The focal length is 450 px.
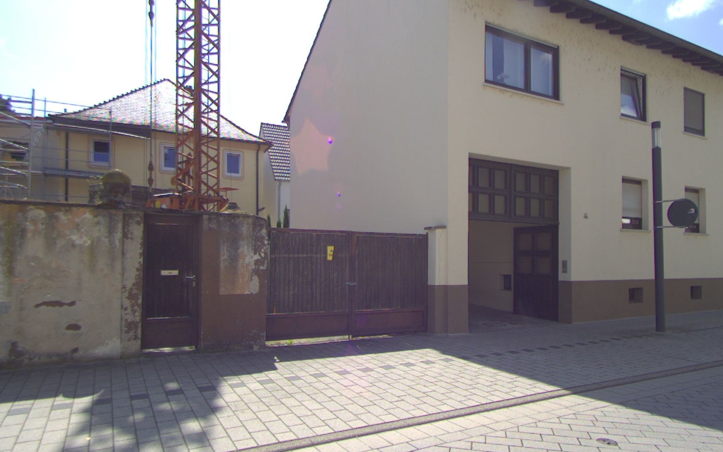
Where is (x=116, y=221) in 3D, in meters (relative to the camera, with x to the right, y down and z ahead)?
(-3.55, -0.06, 6.44)

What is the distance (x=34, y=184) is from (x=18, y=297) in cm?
1816

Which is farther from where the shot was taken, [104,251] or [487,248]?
[487,248]

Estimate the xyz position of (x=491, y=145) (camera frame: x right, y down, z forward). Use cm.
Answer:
(279, -167, 995)

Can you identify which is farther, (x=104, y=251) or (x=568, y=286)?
(x=568, y=286)

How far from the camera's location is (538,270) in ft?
38.5

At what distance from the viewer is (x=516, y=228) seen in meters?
12.4

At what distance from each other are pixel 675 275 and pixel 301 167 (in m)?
12.3

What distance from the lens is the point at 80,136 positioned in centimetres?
2139

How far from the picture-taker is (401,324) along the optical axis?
356 inches

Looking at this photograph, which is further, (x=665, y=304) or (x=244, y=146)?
(x=244, y=146)

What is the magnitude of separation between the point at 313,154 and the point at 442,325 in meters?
8.60

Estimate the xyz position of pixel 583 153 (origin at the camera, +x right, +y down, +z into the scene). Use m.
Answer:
(5.52, -1.72, 11.51)

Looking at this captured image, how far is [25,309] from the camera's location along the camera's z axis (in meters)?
5.79

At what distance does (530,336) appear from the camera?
28.6 feet

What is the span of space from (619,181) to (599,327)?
4.52 metres

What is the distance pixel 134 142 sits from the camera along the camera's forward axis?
22489 millimetres

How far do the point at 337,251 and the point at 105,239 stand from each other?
3.83 m

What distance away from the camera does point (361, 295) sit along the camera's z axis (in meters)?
8.68

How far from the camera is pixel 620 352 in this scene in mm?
7589

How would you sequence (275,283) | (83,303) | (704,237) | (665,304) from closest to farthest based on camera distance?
(83,303), (275,283), (665,304), (704,237)

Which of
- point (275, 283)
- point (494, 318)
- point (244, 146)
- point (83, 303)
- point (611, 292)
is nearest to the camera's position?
point (83, 303)

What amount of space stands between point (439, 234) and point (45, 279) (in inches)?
265
